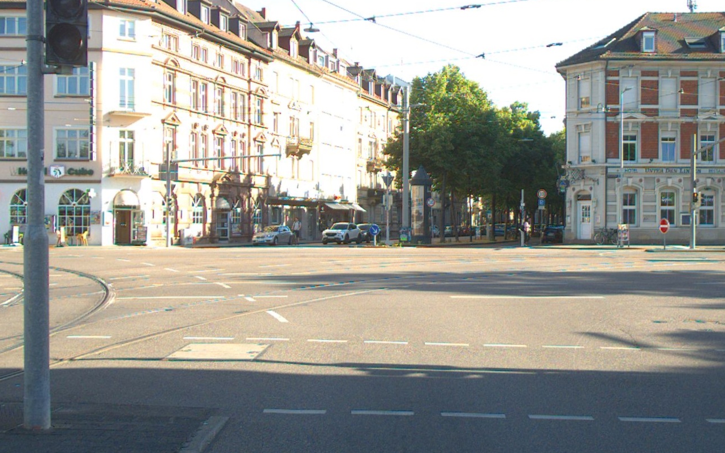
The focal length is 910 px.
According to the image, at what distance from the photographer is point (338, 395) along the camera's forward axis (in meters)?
7.68

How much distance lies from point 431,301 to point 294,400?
8.44 m

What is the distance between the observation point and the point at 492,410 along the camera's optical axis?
717 cm

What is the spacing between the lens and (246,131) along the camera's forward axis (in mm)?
73322

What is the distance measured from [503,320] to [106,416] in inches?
292

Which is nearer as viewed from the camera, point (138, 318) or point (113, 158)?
point (138, 318)

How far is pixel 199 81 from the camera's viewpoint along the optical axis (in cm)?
6615

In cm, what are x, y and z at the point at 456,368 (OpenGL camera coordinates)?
(92, -134, -898)

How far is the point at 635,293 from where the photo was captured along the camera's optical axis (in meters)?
17.5

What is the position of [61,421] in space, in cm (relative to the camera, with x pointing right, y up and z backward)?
(-211, -131, -657)

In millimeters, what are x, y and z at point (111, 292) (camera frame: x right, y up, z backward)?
(-4740, -1186, -17591)

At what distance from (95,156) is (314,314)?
47.6 meters

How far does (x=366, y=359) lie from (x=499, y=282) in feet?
36.1

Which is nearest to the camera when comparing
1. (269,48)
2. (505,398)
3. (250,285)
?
(505,398)

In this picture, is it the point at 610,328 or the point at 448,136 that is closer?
the point at 610,328

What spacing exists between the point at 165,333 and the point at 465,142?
58.7 meters

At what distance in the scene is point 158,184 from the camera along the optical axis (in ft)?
199

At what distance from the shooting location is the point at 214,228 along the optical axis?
68.1 m

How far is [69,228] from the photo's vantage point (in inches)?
2301

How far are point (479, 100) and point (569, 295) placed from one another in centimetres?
5344

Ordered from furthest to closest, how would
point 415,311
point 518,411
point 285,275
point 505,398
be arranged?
point 285,275 > point 415,311 > point 505,398 > point 518,411

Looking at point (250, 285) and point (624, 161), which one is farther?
point (624, 161)

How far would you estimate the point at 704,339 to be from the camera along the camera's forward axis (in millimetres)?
11364
